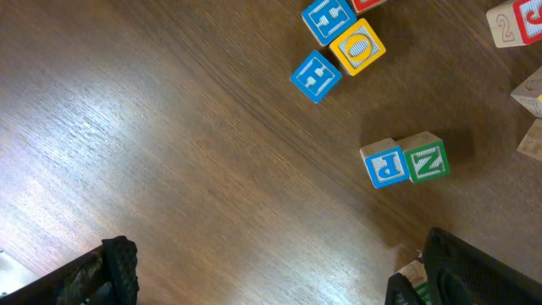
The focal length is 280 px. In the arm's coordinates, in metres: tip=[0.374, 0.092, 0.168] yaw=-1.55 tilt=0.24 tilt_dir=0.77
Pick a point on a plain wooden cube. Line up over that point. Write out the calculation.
Plain wooden cube: pixel (528, 92)
Going straight down, the gripper lands at: (301, 137)
Offset right in the picture ≈ 0.170 m
Offset up in the picture ≈ 0.047 m
Picture right, in the arm's axes = (cos(yaw), sin(yaw)) = (cos(-1.55), sin(-1.55)) = (0.021, -1.000)
Picture up, in the arm's axes = (-sin(yaw), cos(yaw)) = (1.000, 0.021)
Move = offset right × picture right + offset up × picture up = 0.170 × (0.021, -1.000) + 0.047 × (1.000, 0.021) = (0.051, -0.169) m
New position = tip + move = (0.374, 0.092) + (0.051, -0.169) = (0.425, -0.077) m
Distance to move = √(0.051² + (-0.169)²) = 0.177 m
Lined up before the move (within 0.02 m)? 0.177 ≥ 0.02, so no
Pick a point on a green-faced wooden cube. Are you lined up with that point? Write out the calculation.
Green-faced wooden cube: pixel (422, 146)
Going straight down, the gripper lands at: (301, 137)
Offset right in the picture ≈ 0.098 m
Offset up in the picture ≈ 0.005 m (as if seen from straight overhead; perspective puts the point's pixel below the landing spot)
Picture right, in the arm's axes = (cos(yaw), sin(yaw)) = (cos(-1.55), sin(-1.55)) = (0.021, -1.000)
Picture up, in the arm's axes = (-sin(yaw), cos(yaw)) = (1.000, 0.021)
Move = offset right × picture right + offset up × picture up = 0.098 × (0.021, -1.000) + 0.005 × (1.000, 0.021) = (0.007, -0.098) m
New position = tip + move = (0.374, 0.092) + (0.007, -0.098) = (0.381, -0.006) m
Distance to move = √(0.007² + (-0.098)²) = 0.098 m
Lined up (within 0.02 m)? 0.098 ≥ 0.02, so no
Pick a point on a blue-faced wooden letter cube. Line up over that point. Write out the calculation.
Blue-faced wooden letter cube: pixel (383, 156)
Going straight down, the gripper lands at: (301, 137)
Offset right in the picture ≈ 0.070 m
Offset up in the picture ≈ -0.005 m
Picture right, in the arm's axes = (cos(yaw), sin(yaw)) = (cos(-1.55), sin(-1.55)) = (0.021, -1.000)
Picture up, in the arm's axes = (-sin(yaw), cos(yaw)) = (1.000, 0.021)
Move = offset right × picture right + offset up × picture up = 0.070 × (0.021, -1.000) + (-0.005) × (1.000, 0.021) = (-0.004, -0.070) m
New position = tip + move = (0.374, 0.092) + (-0.004, -0.070) = (0.370, 0.022) m
Distance to move = √((-0.004)² + (-0.070)²) = 0.070 m
Lined up before the move (within 0.02 m)? 0.070 ≥ 0.02, so no
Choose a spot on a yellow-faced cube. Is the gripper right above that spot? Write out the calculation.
Yellow-faced cube: pixel (356, 47)
Going straight down, the gripper lands at: (301, 137)
Offset right in the picture ≈ 0.041 m
Offset up in the picture ≈ 0.079 m
Picture right, in the arm's axes = (cos(yaw), sin(yaw)) = (cos(-1.55), sin(-1.55)) = (0.021, -1.000)
Picture up, in the arm's axes = (-sin(yaw), cos(yaw)) = (1.000, 0.021)
Move = offset right × picture right + offset up × picture up = 0.041 × (0.021, -1.000) + 0.079 × (1.000, 0.021) = (0.080, -0.039) m
New position = tip + move = (0.374, 0.092) + (0.080, -0.039) = (0.454, 0.053) m
Distance to move = √(0.080² + (-0.039)²) = 0.089 m
Lined up (within 0.02 m)? 0.089 ≥ 0.02, so no
